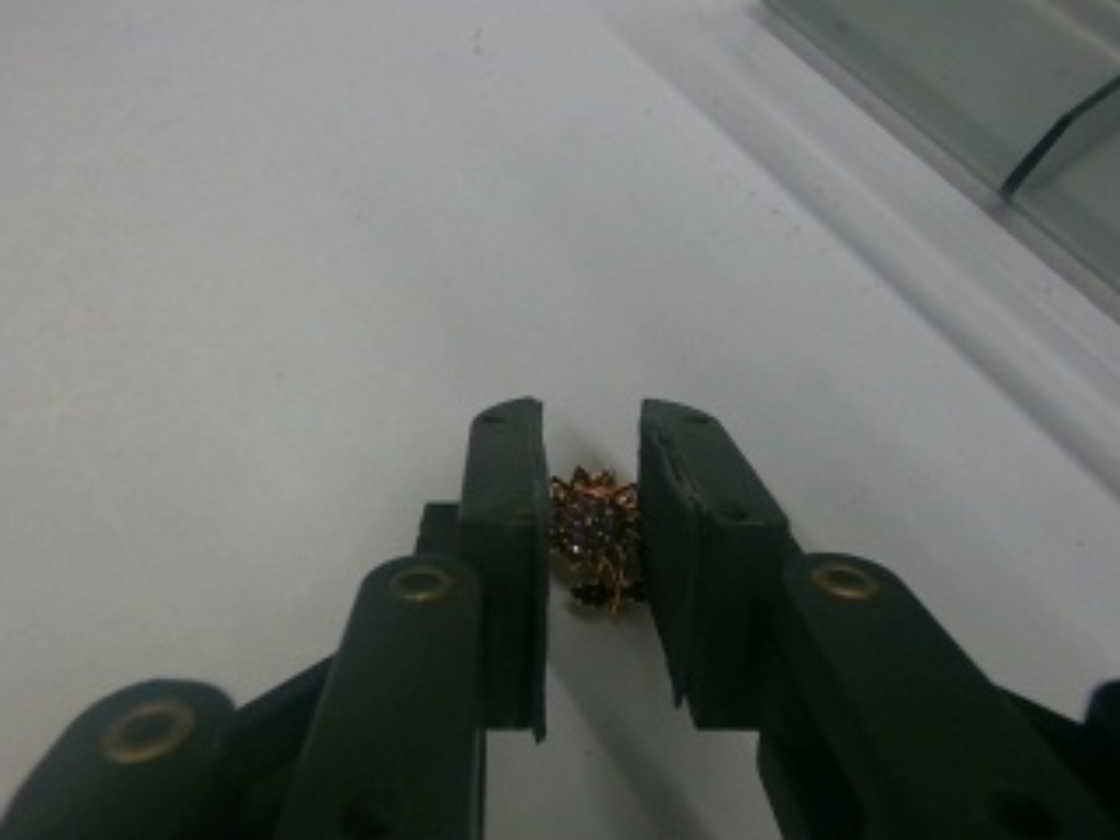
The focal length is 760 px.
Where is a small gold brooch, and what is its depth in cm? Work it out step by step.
Position in the image: (593, 530)
Endpoints: (590, 473), (601, 605)
Apparent size = √((601 − 590)² + (605 − 473)²) = 132 px
Real size ≈ 1.7 cm
Depth = focal length × real size / apparent size = 760 × 1.7 / 132 = 9.8 cm
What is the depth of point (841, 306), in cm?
12.5
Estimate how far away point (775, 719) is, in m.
0.07
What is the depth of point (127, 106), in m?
0.15
